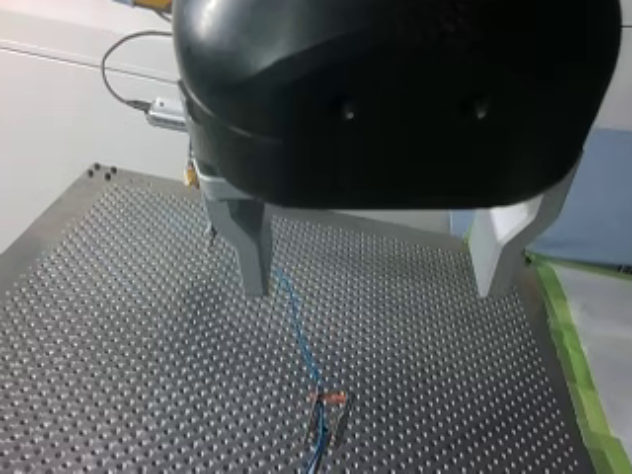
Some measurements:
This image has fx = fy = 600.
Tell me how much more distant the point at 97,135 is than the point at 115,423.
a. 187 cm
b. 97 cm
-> b
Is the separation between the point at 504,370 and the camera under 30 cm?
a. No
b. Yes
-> a
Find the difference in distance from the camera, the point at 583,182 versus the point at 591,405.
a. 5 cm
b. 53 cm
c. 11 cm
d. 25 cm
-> b
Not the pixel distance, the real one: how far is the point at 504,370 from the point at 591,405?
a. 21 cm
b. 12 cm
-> b
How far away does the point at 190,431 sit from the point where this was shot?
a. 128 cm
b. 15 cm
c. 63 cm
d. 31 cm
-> c
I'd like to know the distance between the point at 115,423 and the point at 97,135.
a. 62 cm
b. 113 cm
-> b
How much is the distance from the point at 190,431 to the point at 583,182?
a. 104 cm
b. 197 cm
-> a
